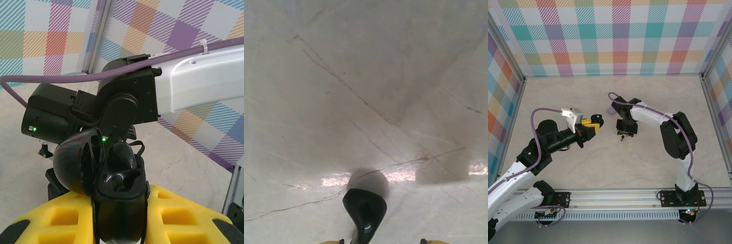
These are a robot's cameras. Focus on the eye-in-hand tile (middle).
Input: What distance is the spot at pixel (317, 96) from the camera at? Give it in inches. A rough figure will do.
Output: Roughly 4in.
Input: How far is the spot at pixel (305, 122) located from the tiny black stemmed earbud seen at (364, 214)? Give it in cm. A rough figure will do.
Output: Roughly 4cm.
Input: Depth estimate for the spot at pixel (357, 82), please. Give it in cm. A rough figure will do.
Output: Roughly 10cm.
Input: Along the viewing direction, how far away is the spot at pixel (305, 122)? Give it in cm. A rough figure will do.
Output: Roughly 10cm.
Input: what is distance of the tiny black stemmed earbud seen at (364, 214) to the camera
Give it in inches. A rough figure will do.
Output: Roughly 4in.
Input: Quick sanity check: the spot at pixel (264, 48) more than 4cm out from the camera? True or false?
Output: True.
